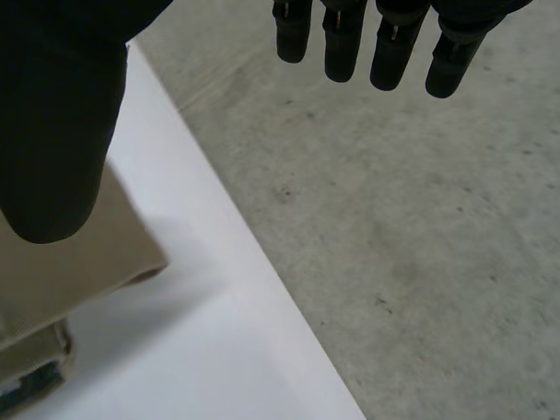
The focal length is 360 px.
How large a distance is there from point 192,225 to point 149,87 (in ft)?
0.836

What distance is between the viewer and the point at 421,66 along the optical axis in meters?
0.492

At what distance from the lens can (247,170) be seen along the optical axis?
549mm

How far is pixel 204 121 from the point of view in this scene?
1.852 feet

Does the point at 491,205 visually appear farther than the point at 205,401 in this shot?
Yes

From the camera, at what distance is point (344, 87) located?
516 mm

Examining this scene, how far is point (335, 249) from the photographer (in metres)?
0.521

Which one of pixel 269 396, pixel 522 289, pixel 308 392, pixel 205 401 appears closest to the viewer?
pixel 205 401

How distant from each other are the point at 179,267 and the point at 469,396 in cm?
43.3

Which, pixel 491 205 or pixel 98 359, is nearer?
pixel 98 359

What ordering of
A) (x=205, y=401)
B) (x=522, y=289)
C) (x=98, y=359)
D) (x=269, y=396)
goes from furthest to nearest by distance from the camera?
(x=522, y=289) > (x=269, y=396) > (x=205, y=401) > (x=98, y=359)

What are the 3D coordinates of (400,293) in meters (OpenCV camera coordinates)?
(0.166, 0.115, 0.502)

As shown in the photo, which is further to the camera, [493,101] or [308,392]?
[493,101]

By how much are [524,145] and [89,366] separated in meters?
0.525

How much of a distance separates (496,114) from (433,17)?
0.508 ft

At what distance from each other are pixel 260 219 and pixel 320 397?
9.91 inches

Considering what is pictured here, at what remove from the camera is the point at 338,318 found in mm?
521

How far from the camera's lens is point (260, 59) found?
0.543m

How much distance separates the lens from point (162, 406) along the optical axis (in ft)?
0.653

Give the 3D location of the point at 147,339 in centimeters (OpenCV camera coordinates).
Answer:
(-8.0, 7.8, 21.8)

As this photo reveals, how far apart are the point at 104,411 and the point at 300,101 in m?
0.456

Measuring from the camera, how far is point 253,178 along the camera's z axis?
547mm

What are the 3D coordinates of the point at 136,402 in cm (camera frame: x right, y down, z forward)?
(-7.4, 10.0, 18.6)
